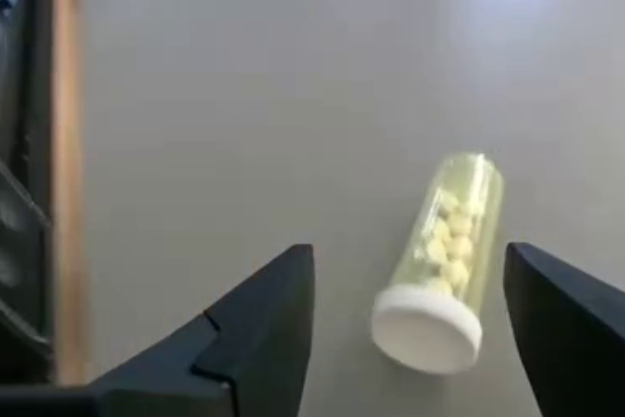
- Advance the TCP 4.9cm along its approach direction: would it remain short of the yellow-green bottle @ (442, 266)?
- No.
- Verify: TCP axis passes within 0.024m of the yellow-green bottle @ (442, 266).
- Yes.
